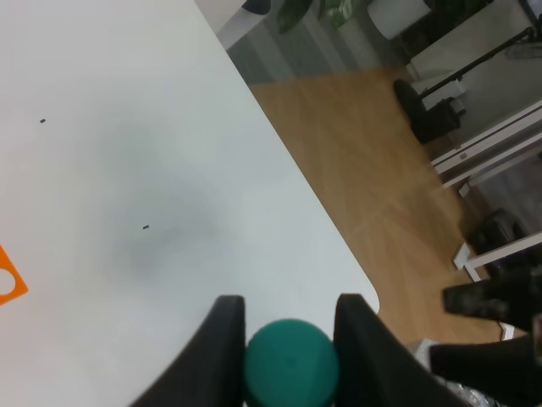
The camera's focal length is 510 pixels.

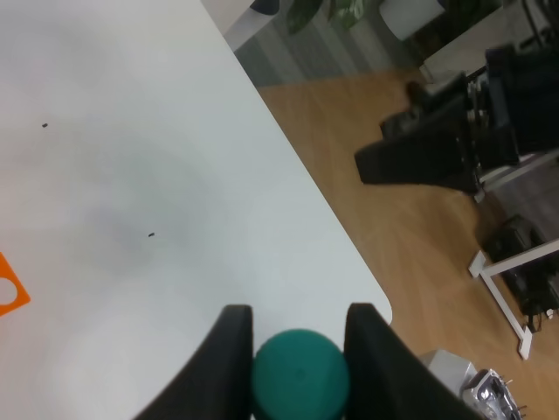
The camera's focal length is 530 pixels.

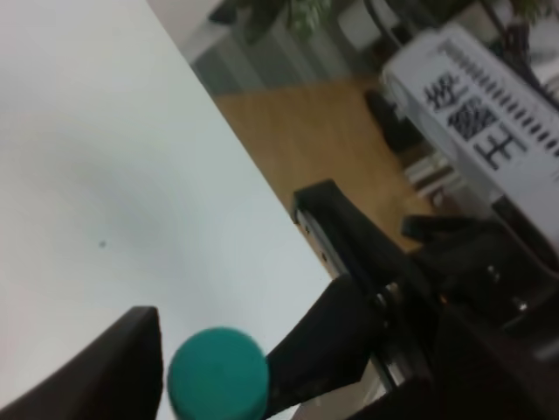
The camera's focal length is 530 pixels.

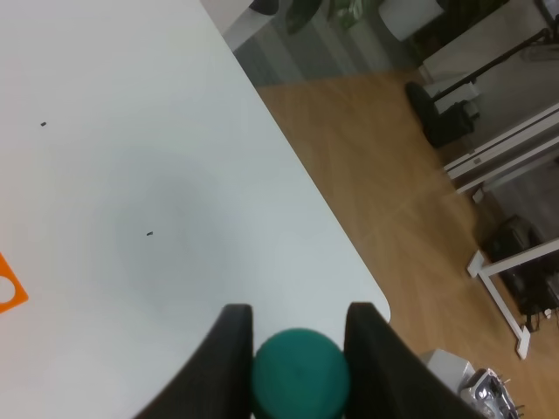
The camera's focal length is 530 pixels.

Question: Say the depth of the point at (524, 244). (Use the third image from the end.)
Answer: 2.67 m

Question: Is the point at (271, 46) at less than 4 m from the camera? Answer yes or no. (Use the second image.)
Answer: yes

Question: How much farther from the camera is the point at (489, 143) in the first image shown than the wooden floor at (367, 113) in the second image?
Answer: 0.35 m

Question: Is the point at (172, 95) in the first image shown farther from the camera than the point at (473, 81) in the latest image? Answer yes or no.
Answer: no

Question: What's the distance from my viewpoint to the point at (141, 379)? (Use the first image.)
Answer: 0.38 m

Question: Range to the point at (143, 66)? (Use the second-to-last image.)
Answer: 0.59 m

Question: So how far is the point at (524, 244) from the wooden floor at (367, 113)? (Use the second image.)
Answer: 1.13 m

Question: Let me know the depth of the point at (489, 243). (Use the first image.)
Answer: 2.69 m

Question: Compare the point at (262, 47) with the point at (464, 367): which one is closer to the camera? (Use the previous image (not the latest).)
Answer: the point at (464, 367)

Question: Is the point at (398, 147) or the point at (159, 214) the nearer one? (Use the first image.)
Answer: the point at (159, 214)

